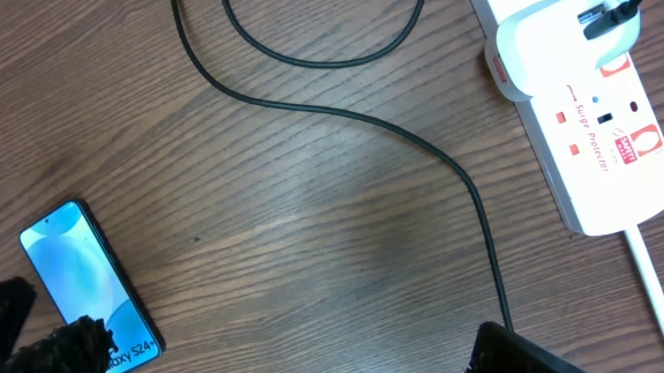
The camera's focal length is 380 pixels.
> Does the TCP fall short of the white socket at <590, 124> after 9 cm along its heading?
yes
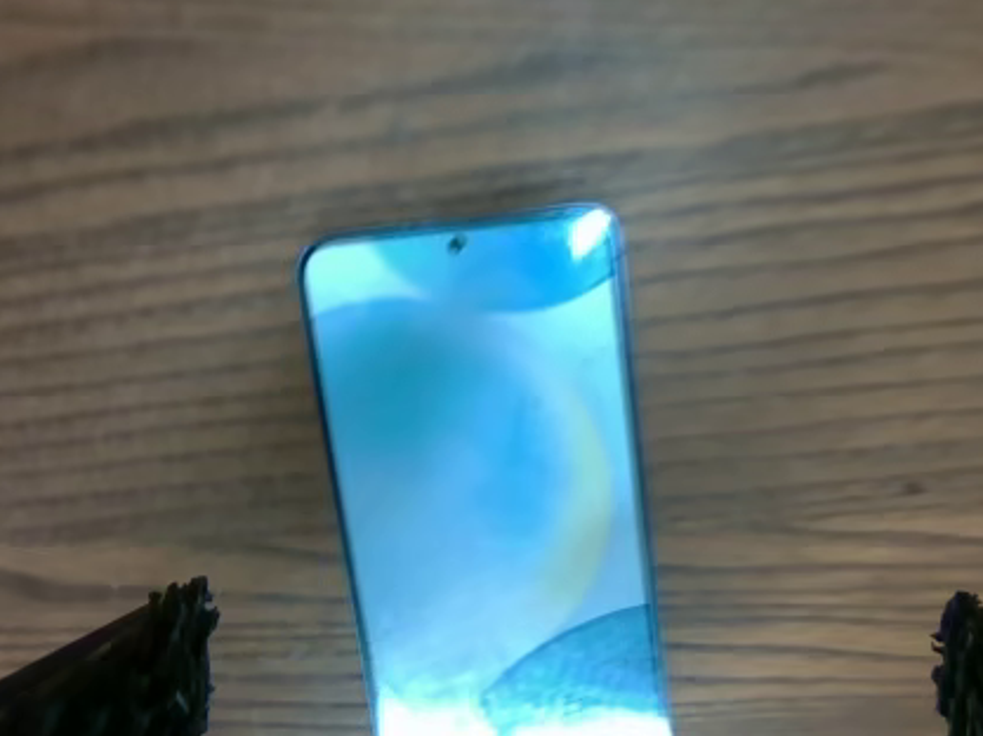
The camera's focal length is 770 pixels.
> Does the TCP fall short of the phone at <489, 487> after 4 cm along its heading?
yes
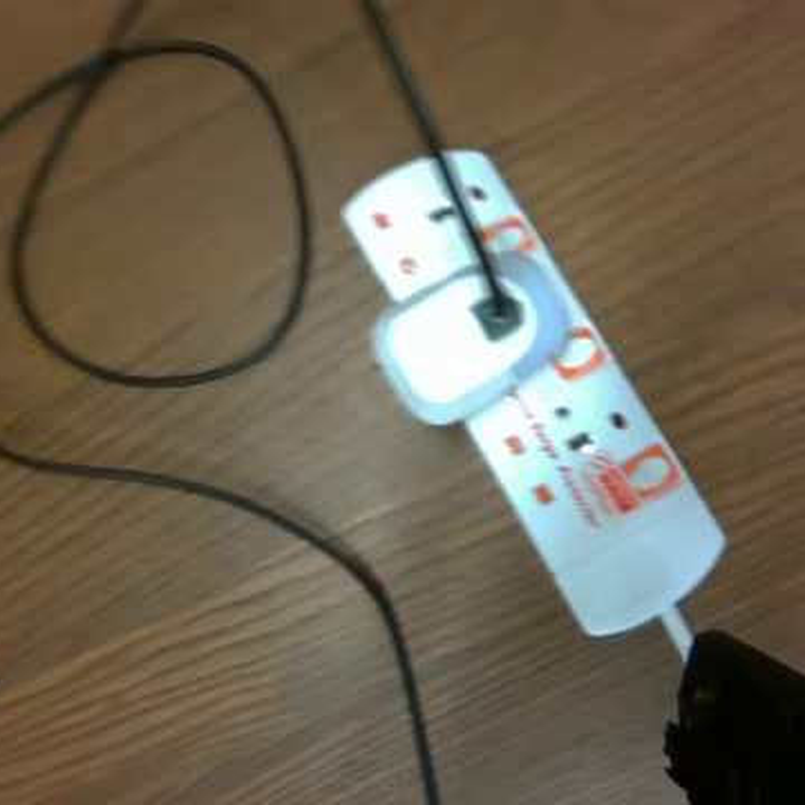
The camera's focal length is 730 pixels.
> Does the TCP fall short of the white oblong power strip at <611, 504> after 8.3 cm along its heading?
yes
